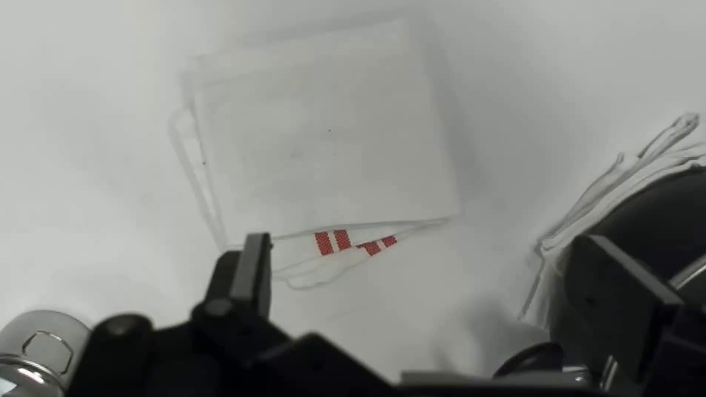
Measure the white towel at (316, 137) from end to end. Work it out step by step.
Physical size ~ 17.1 cm
Edges: (205, 159), (438, 115)
Size in pixels = sqrt((438 - 205)**2 + (159 - 115)**2) = 237 px
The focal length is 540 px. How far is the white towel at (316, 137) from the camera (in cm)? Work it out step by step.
Distance = focal length * physical size / size in pixels = 540 * 17.1 / 237 = 39.0 cm
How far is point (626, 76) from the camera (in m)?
0.379
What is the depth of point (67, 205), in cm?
41.8
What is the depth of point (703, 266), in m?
0.288
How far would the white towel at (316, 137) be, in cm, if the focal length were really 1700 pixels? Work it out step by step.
Distance = focal length * physical size / size in pixels = 1700 * 17.1 / 237 = 122.7 cm
